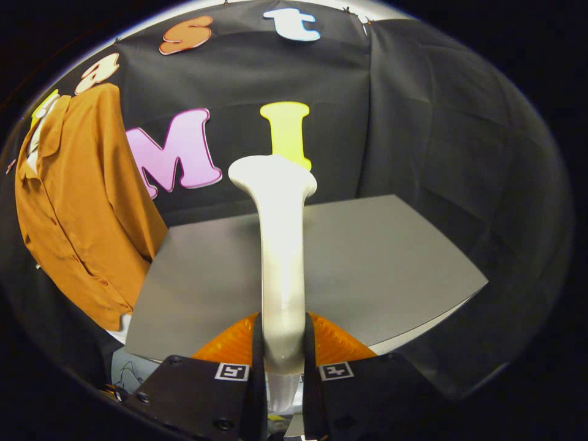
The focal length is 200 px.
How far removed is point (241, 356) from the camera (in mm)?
75

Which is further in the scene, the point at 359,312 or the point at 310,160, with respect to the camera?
the point at 310,160

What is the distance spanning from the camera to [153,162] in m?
0.56

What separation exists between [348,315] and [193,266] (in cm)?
24.7

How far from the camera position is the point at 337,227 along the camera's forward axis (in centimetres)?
36.1

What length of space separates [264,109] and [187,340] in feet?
2.44

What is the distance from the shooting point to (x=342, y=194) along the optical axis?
0.91m

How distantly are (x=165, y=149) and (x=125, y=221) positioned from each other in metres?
0.46

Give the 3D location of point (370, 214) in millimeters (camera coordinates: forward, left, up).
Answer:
(394, -158, 16)

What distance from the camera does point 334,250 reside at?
30.8 centimetres

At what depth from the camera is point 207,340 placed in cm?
17.6

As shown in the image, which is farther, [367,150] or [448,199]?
[367,150]

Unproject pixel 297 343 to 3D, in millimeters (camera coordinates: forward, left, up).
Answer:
(103, -3, -88)

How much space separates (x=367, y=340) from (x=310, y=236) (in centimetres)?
21.7

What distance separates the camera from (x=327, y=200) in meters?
0.90

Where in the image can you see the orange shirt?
(85, 208)

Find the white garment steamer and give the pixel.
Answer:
(280, 257)

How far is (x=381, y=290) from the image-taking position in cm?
22.9

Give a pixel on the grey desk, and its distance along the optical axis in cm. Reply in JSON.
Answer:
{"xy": [379, 257], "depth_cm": 28.3}

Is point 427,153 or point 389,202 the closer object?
point 389,202
